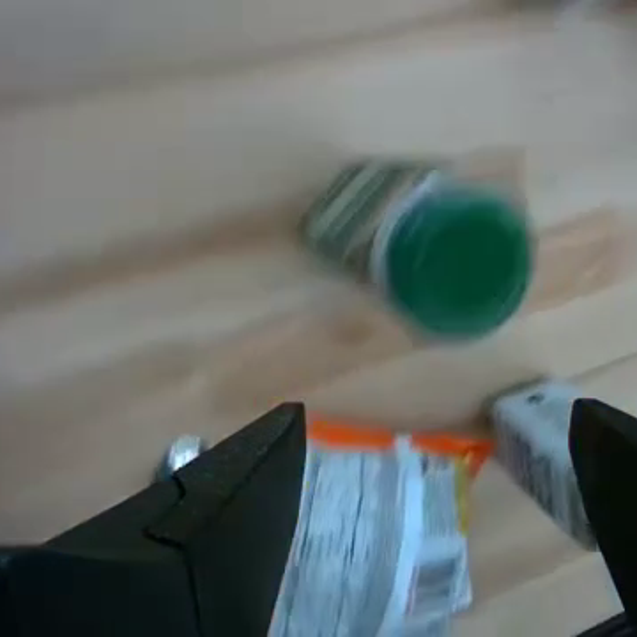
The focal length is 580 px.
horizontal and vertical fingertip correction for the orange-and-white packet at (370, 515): left: 1.9 centimetres / down: 10.8 centimetres
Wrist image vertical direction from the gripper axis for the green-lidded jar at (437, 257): up
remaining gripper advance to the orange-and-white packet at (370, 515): 10.9 centimetres
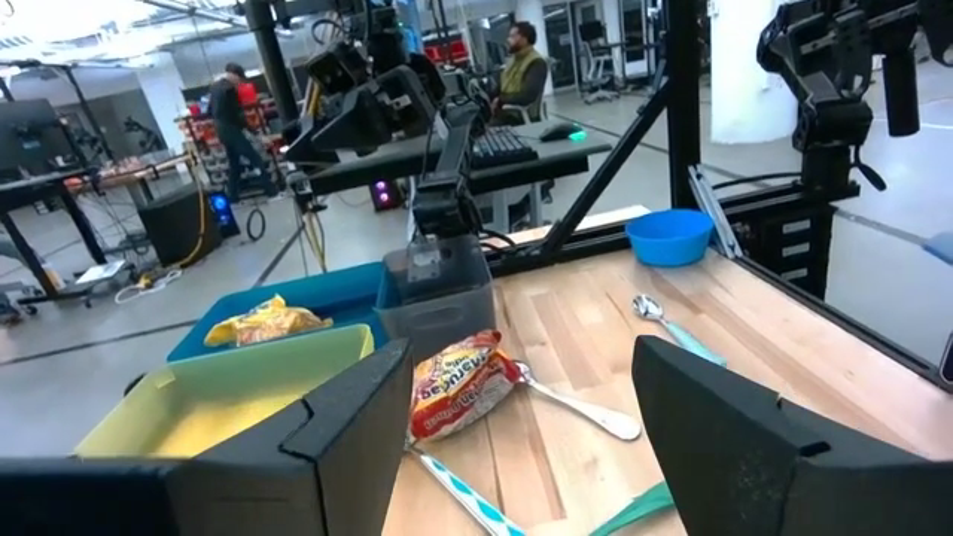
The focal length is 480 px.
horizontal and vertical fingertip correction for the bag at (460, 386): left: 2.9 centimetres / down: 18.4 centimetres
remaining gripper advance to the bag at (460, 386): 26.9 centimetres
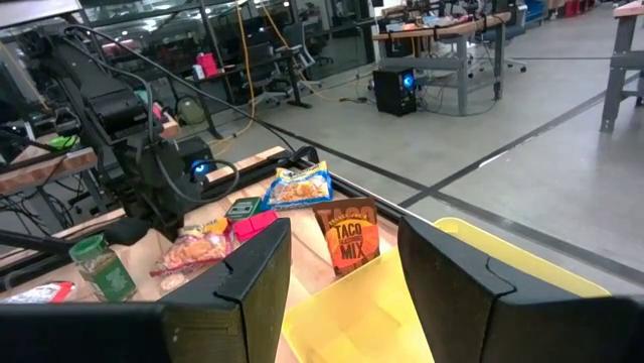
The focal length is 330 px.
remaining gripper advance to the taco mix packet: 27.5 centimetres
